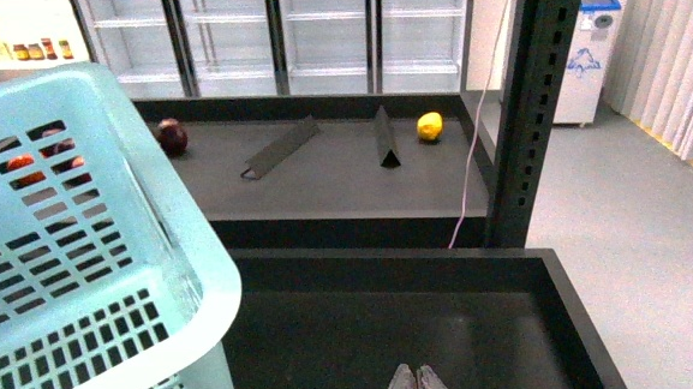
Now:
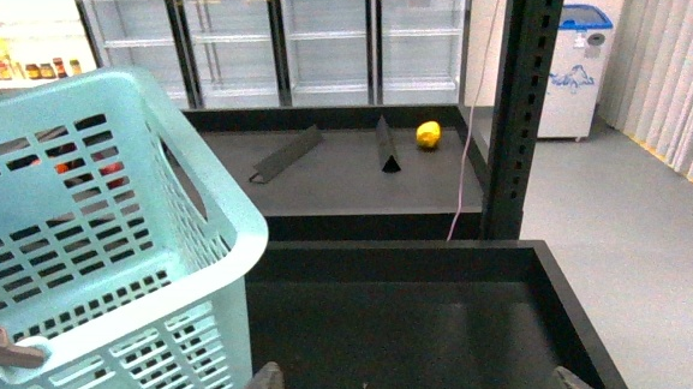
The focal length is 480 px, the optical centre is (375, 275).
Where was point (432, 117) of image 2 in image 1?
[434, 107]
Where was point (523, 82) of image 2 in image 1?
[535, 80]
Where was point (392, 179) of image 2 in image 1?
[391, 175]
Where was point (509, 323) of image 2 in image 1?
[516, 339]
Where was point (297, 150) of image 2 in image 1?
[292, 143]
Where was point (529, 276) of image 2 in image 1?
[536, 288]
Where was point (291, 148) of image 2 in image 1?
[286, 140]
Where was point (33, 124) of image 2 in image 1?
out of view
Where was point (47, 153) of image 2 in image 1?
out of view
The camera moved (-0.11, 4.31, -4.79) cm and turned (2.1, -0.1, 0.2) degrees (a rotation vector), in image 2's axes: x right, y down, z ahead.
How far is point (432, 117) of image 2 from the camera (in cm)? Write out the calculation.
Same point in image 1: (434, 107)
Lens distortion: small
With the camera's turn undone = (434, 107) rotated by (-2.1, 0.1, -0.2) degrees = (434, 126)
Disparity in y = 126 - 117 = 9 px, too small to triangulate
Depth ≈ 145.9 cm
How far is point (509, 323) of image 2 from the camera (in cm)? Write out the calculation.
Same point in image 1: (516, 339)
Lens distortion: small
With the camera's turn undone = (516, 339) rotated by (-2.1, 0.1, -0.2) degrees = (518, 357)
Disparity in y = 357 - 323 = 34 px
Pixels from centre = 357 - 275 = 82 px
Depth = (focal length · move down - pixels from centre · move ahead) / disparity = (480 · 4.31 - 82 · (-4.79)) / 34 = (2068.8 - (-392.78)) / 34 = 2461.58 / 34 = 72.4 cm
